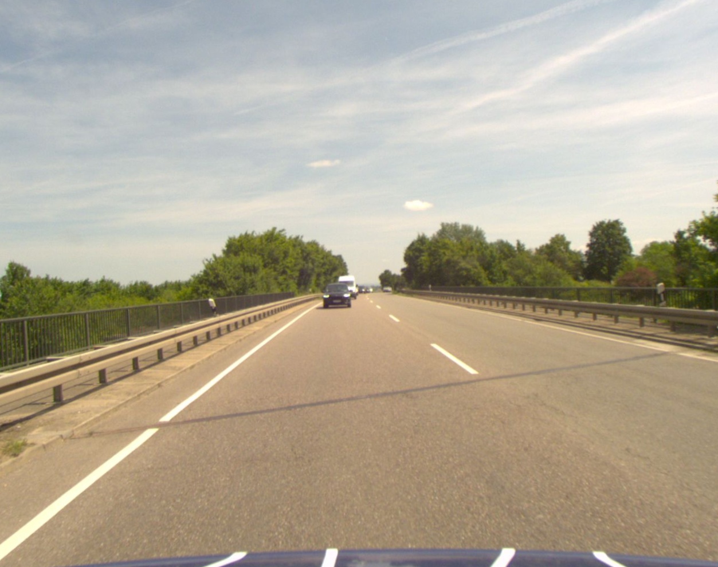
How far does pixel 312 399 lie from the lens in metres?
7.51

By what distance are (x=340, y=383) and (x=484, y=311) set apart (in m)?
21.7

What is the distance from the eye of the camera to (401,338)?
17.0m

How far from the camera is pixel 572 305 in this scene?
2096 centimetres

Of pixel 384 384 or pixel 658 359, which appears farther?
pixel 658 359

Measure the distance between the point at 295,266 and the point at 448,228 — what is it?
2811 centimetres

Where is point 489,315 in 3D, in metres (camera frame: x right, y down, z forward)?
(6.49, 1.64, 27.02)

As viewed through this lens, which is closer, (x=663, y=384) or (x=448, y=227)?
(x=663, y=384)

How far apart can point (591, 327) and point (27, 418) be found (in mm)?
16751

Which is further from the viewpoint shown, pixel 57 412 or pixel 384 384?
pixel 384 384

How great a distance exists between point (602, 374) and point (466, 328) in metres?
10.4

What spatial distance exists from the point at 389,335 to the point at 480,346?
3967mm

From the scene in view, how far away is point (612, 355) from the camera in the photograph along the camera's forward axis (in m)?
12.5

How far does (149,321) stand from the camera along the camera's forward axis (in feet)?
52.0

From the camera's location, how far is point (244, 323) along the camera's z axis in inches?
784

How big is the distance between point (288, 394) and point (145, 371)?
372 centimetres

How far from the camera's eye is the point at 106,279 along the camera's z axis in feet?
209

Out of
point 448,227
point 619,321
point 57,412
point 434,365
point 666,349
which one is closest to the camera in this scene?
point 57,412

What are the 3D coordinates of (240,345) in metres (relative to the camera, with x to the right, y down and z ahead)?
(-3.40, 1.76, 14.55)

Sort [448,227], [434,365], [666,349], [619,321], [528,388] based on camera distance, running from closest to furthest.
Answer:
[528,388] → [434,365] → [666,349] → [619,321] → [448,227]

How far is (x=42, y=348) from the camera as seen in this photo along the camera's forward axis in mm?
10029

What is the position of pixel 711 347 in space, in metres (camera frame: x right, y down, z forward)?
(7.62, 1.41, 11.79)

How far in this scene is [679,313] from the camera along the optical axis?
53.4ft
